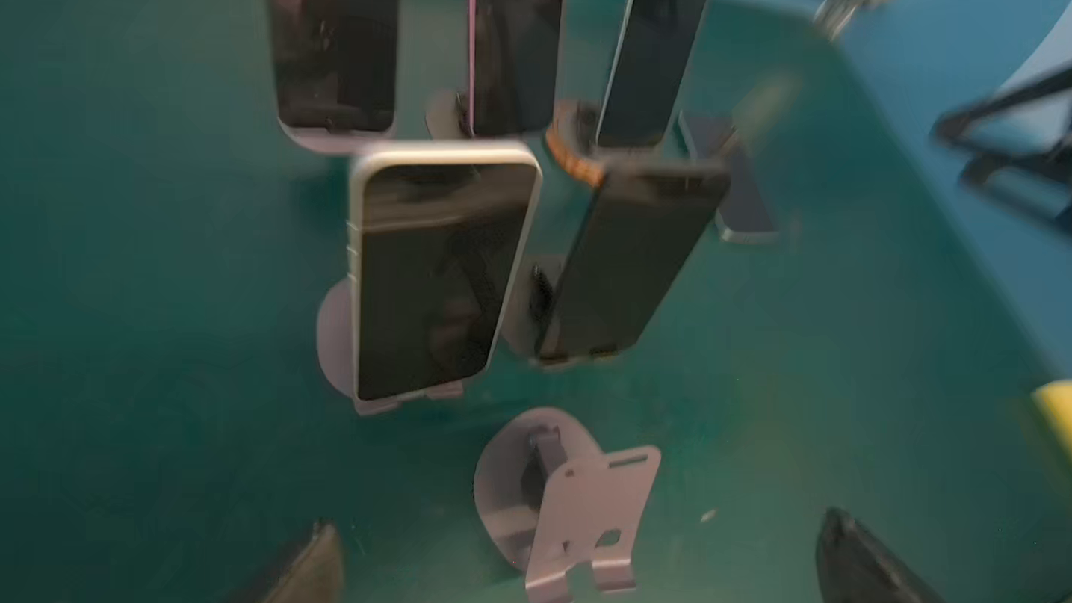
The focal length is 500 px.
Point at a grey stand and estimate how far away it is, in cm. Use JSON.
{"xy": [560, 497], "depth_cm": 22.2}
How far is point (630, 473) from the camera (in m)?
0.233
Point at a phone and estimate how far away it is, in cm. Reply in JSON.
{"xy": [441, 198], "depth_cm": 17.5}
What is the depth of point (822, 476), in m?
0.368
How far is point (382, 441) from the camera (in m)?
0.279
